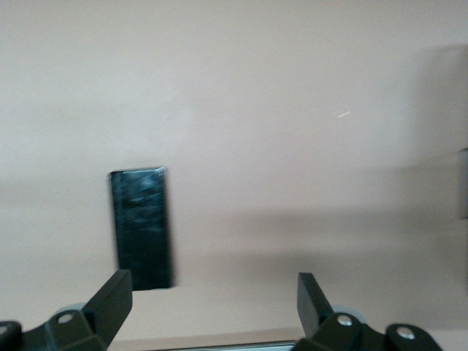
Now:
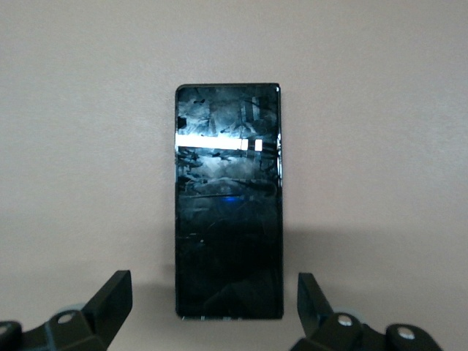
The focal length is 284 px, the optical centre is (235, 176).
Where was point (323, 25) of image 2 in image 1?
[187, 129]
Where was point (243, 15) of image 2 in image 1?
[142, 127]
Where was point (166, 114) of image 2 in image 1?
[106, 185]
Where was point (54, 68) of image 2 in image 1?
[44, 165]
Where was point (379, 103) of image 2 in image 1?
[221, 170]
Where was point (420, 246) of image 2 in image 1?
[250, 247]
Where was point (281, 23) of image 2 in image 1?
[163, 130]
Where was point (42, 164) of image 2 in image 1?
[43, 217]
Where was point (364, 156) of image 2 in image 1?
[215, 200]
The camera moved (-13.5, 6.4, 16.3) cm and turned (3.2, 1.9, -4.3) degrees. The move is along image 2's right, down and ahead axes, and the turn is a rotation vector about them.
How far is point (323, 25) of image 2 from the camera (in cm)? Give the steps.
Same point in image 1: (187, 129)
Lens distortion: small
Without the rotation = (187, 129) rotated by (-3.2, -1.9, 4.3) degrees = (181, 141)
Shift in x = 181 - 323 = -142 px
Pixels from centre = 181 - 235 = -54 px
Depth = (focal length · move right - pixels from centre · move ahead) / shift = (284 · (-13.5) - (-54) · 16.3) / (-142) = (-3834 - (-880.2)) / (-142) = -2953.8 / (-142) = 20.8 cm
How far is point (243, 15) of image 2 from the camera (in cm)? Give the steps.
Same point in image 1: (142, 127)
Lens distortion: small
Without the rotation = (142, 127) rotated by (-3.2, -1.9, 4.3) degrees = (136, 136)
Shift in y = 136 - 15 = 121 px
Pixels from centre = 136 - 176 = -40 px
Depth = (focal length · move down - pixels from centre · move ahead) / shift = (284 · 6.4 - (-40) · 16.3) / 121 = (1817.6 - (-652)) / 121 = 2469.6 / 121 = 20.4 cm
